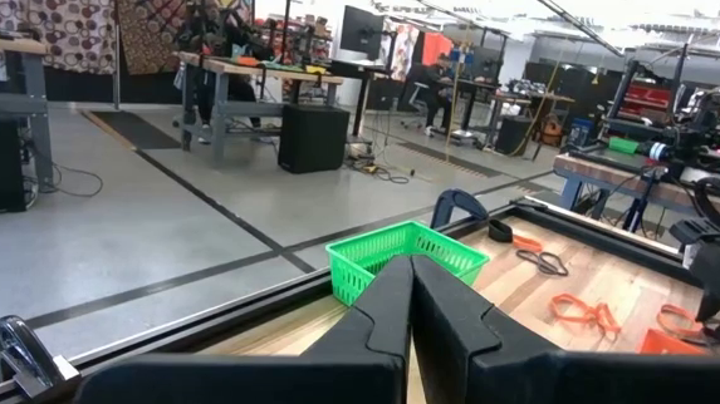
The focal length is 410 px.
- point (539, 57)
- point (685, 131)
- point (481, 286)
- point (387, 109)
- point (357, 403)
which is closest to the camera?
point (357, 403)

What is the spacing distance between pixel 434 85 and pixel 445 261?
5.00m

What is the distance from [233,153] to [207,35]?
1.05 metres

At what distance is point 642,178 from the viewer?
1.48 meters

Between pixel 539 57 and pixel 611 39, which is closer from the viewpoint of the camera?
pixel 611 39

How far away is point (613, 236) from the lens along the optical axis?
0.73m

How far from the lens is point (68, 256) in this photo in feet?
6.39

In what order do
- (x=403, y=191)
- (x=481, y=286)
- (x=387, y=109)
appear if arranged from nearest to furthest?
(x=481, y=286) < (x=403, y=191) < (x=387, y=109)

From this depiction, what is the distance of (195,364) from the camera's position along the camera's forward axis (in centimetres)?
3.5

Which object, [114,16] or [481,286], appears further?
[114,16]

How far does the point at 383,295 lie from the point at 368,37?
4.13 meters

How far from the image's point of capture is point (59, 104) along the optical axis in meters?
4.34

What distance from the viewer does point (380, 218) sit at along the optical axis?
3.00 m

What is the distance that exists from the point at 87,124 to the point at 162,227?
2403 mm

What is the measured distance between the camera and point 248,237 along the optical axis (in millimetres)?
2424

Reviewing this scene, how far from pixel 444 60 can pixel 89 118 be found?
3983 mm

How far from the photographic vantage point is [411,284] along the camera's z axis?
8.5 cm

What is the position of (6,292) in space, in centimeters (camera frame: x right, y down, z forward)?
(-139.7, 36.1, 165.1)

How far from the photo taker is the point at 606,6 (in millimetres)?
4030

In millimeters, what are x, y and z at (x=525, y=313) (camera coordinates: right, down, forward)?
(190, 127, 456)

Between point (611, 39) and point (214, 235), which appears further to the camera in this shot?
point (611, 39)

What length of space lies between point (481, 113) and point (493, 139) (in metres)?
0.39

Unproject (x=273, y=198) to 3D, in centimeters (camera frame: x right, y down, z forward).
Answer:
(-64.0, -2.3, 305.0)
